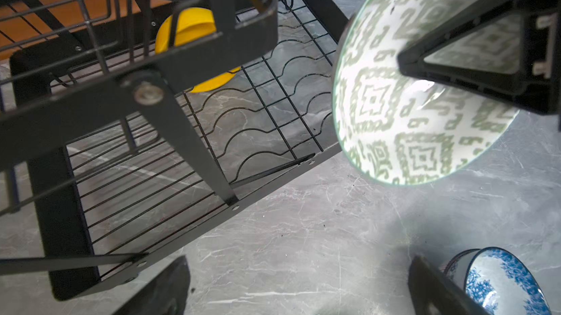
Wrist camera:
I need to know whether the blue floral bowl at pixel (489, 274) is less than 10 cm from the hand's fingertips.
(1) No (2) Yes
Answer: (1) No
